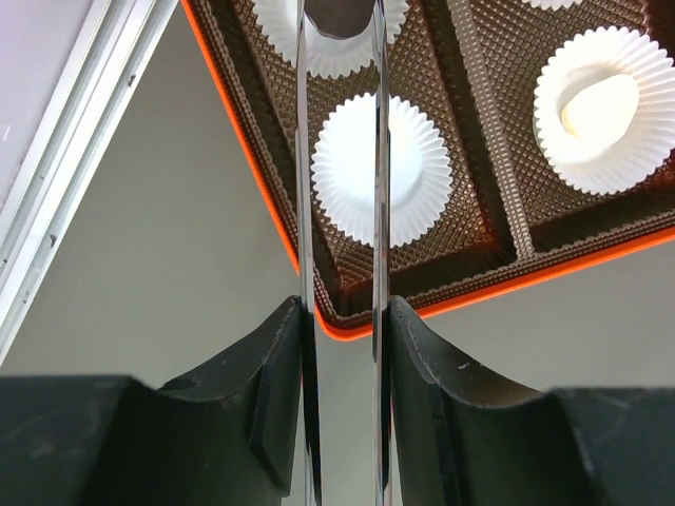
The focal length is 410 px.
**Point <26, 51> is how far from the camera?**
0.229m or so.

**Say how far point <271, 366> is from point <561, 210>.**
0.203m or so.

**Range to point <349, 306>?**
It's 0.223m away.

**between point <271, 366> and point <535, 96> which is further from camera**
That would be point <535, 96>.

**Compute the depth of point <233, 361> in camera coordinates.**
Its depth is about 0.089m.

